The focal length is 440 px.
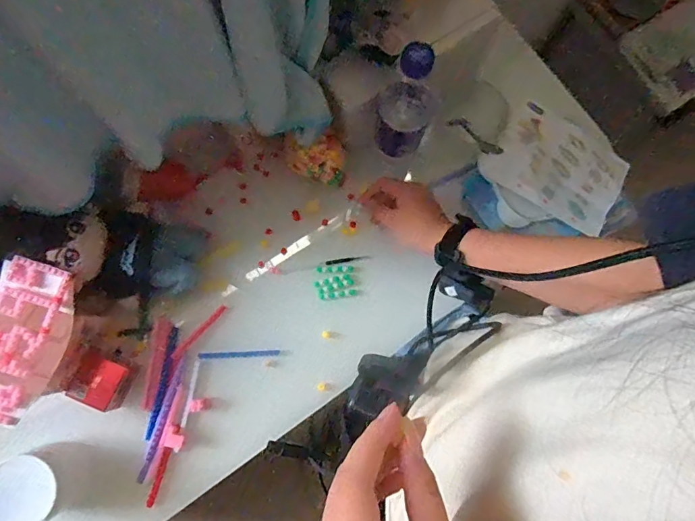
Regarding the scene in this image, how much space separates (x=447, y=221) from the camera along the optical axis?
52.1 cm

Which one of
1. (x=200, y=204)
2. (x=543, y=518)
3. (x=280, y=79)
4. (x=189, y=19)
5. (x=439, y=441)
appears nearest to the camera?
(x=543, y=518)

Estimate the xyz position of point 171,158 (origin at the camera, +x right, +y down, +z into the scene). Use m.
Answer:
(-0.213, -0.123, 0.530)

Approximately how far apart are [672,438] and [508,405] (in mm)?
116

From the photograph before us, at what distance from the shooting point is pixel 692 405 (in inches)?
6.77

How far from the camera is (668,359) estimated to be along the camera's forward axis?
0.192m

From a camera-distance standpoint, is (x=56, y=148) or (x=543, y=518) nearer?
(x=543, y=518)

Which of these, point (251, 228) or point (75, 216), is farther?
point (251, 228)

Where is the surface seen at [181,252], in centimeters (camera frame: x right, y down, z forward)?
(-21.0, -1.0, 55.7)

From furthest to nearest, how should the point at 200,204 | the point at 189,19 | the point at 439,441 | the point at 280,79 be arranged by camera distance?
the point at 200,204 → the point at 280,79 → the point at 189,19 → the point at 439,441

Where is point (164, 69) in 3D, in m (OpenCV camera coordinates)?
(-0.199, -0.208, 0.478)

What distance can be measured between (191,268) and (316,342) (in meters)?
0.187

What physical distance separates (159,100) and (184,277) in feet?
0.696

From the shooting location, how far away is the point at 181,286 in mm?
555

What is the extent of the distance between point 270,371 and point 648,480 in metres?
0.455

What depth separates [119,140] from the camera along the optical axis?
498 millimetres

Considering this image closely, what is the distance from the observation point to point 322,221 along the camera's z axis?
597 mm

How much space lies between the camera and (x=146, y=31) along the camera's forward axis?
0.449 meters

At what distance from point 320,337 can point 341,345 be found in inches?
1.16

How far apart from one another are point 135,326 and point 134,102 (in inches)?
10.37

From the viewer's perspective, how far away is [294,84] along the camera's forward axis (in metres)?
0.507

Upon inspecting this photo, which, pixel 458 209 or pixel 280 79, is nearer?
pixel 280 79

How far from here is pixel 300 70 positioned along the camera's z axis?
1.627ft
